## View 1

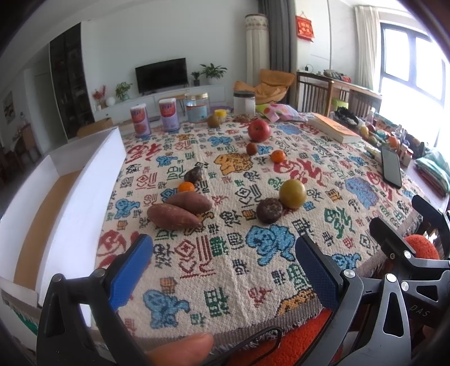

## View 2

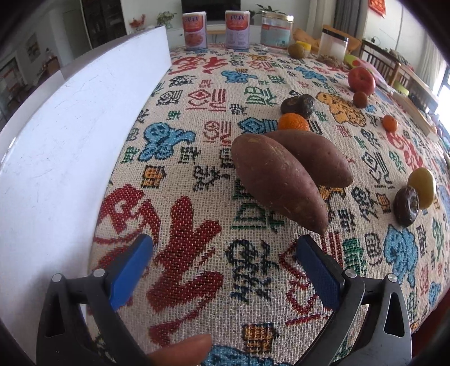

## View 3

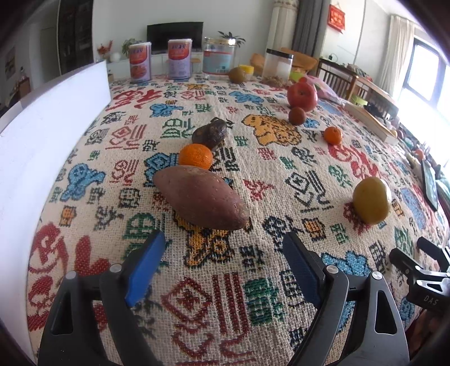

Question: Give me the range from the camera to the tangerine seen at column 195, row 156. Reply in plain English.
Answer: Looking through the camera, the tangerine seen at column 195, row 156 is about 150 millimeters away.

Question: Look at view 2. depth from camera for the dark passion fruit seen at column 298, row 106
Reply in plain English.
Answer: The dark passion fruit seen at column 298, row 106 lies at roughly 162 millimeters from the camera.

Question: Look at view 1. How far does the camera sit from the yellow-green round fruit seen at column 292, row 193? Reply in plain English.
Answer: The yellow-green round fruit seen at column 292, row 193 has a depth from the camera of 269 millimeters.

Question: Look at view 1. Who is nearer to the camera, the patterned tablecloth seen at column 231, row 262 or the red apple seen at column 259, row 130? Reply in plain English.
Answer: In the depth comparison of the patterned tablecloth seen at column 231, row 262 and the red apple seen at column 259, row 130, the closer one is the patterned tablecloth.

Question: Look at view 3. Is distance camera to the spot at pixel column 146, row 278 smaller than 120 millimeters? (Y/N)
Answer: Y.

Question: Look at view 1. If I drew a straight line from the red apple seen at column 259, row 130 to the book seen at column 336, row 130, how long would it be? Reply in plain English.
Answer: The distance separating the red apple seen at column 259, row 130 and the book seen at column 336, row 130 is roughly 316 millimeters.

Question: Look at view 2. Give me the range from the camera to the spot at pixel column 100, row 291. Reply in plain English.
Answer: Relative to the camera, the spot at pixel column 100, row 291 sits at a depth of 50 millimeters.

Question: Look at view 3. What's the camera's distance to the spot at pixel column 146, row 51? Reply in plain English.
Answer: From the lens, the spot at pixel column 146, row 51 is about 330 millimeters away.

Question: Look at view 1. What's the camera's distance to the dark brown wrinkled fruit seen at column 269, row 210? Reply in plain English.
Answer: The camera sees the dark brown wrinkled fruit seen at column 269, row 210 at a depth of 265 millimeters.

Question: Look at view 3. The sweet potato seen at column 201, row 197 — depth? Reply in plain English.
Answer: From where the picture was taken, the sweet potato seen at column 201, row 197 is about 111 millimeters away.

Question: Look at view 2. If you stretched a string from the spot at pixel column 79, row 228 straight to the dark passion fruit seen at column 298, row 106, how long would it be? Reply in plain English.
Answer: The estimated distance from the dark passion fruit seen at column 298, row 106 to the spot at pixel column 79, row 228 is 234 millimeters.

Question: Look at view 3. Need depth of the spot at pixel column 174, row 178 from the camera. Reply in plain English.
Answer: The spot at pixel column 174, row 178 lies at roughly 118 millimeters from the camera.

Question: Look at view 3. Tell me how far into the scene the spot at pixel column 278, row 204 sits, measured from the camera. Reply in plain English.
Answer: By my estimate, the spot at pixel column 278, row 204 is 150 millimeters from the camera.

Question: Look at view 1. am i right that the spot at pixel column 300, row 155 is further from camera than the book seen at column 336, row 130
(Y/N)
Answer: N.

